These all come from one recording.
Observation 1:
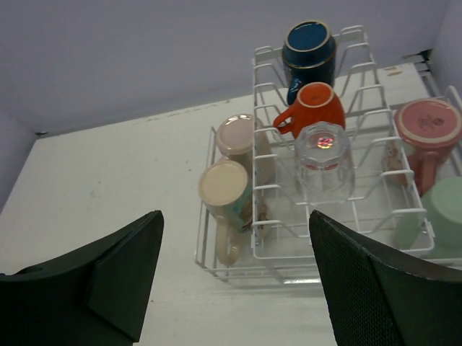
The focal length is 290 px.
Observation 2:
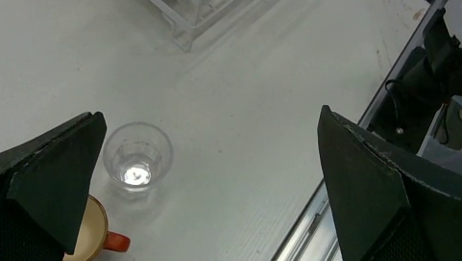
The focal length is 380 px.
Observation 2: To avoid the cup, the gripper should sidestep right.
